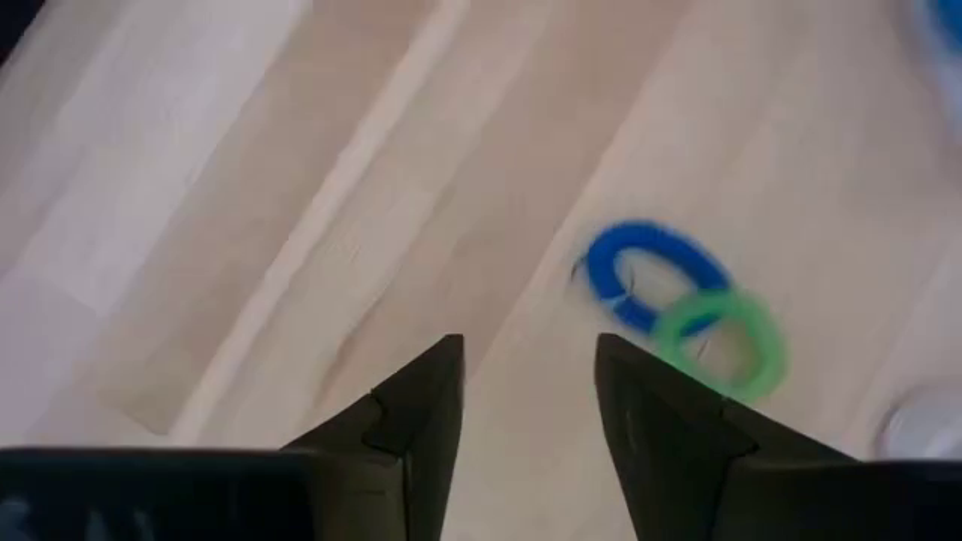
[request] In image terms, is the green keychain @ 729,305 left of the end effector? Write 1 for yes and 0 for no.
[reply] 0
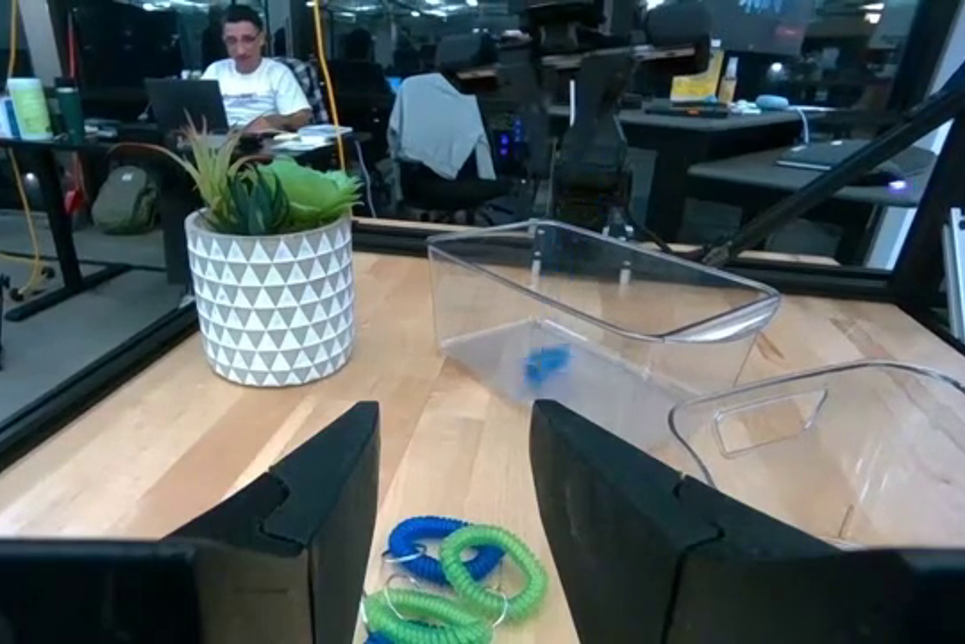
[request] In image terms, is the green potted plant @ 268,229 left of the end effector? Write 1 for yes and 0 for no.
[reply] 1
